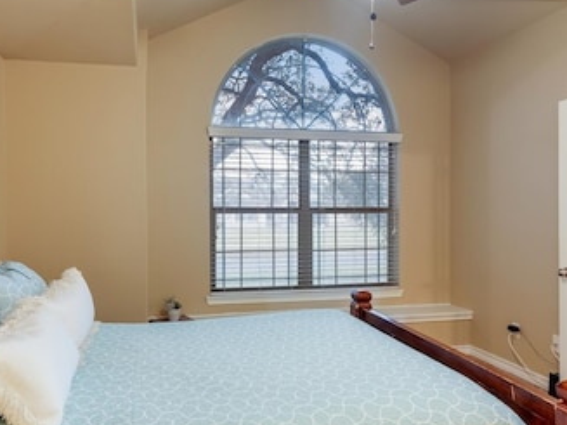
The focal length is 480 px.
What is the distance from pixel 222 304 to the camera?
3.83 meters

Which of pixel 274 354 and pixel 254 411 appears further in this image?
pixel 274 354

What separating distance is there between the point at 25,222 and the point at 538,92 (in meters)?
3.60

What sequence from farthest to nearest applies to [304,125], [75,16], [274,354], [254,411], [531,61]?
[304,125]
[531,61]
[75,16]
[274,354]
[254,411]

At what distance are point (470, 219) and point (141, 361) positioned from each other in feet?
10.4

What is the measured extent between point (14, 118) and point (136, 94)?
813 millimetres

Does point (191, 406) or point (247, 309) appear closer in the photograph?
point (191, 406)

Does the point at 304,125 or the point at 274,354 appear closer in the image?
the point at 274,354

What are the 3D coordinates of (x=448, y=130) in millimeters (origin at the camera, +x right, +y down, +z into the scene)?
(1441, -723, 4359)

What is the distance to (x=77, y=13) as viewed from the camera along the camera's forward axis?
2700 millimetres

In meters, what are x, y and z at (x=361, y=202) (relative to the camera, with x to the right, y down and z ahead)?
(0.67, -0.09, 4.28)

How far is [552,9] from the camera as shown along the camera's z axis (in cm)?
325

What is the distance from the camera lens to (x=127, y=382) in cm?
155

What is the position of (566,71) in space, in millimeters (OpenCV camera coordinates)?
(1808, -907, 3213)

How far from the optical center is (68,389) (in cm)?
136

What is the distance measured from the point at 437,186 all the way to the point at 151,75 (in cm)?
261

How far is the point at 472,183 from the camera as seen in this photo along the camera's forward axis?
4084 mm

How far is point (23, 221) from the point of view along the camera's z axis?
123 inches

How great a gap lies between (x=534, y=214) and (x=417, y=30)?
1756 mm

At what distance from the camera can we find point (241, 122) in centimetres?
397

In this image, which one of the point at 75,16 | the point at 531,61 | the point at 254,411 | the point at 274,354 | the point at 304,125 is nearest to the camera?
the point at 254,411

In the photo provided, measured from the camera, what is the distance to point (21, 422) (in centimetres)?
111

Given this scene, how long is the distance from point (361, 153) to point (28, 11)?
275 cm
